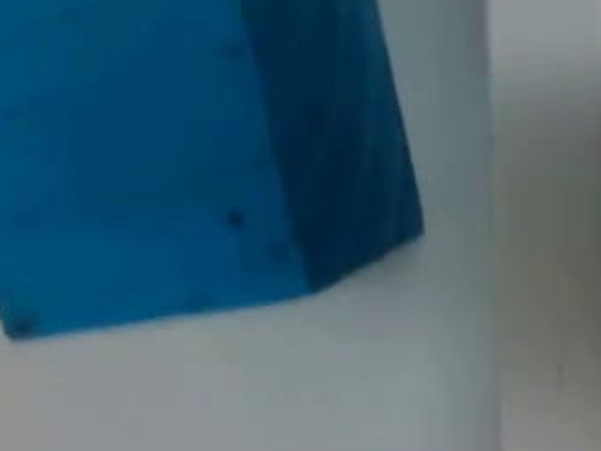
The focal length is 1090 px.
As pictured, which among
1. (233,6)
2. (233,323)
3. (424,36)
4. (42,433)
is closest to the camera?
(233,6)

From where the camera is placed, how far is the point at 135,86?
0.445 feet

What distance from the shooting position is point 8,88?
0.475 feet

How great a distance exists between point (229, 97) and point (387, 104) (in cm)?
4.5

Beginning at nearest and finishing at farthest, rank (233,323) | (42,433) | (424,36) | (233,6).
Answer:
(233,6), (424,36), (233,323), (42,433)

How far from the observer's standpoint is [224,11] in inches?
5.05

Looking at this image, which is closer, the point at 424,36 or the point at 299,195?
the point at 299,195

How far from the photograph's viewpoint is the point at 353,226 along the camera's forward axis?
0.15 m

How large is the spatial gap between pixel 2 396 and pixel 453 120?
120mm

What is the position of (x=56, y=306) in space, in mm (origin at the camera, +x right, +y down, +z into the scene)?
(-33, 11, 147)

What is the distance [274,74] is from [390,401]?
0.08m

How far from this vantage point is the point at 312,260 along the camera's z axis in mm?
135

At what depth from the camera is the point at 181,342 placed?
21.3cm

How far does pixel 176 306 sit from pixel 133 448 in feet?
0.31

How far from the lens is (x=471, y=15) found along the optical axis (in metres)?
0.17

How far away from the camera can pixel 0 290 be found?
0.15 metres

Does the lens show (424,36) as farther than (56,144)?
Yes

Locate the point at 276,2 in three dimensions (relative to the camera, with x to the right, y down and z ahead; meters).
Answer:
(-0.003, -0.028, 0.136)

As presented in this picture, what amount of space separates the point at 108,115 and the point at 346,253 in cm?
3.6

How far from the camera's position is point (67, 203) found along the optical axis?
0.471 ft

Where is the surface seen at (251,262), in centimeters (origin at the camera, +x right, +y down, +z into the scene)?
(-0.6, 0.4, 13.3)

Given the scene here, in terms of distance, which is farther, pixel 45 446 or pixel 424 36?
pixel 45 446

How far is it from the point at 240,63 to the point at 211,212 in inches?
0.73
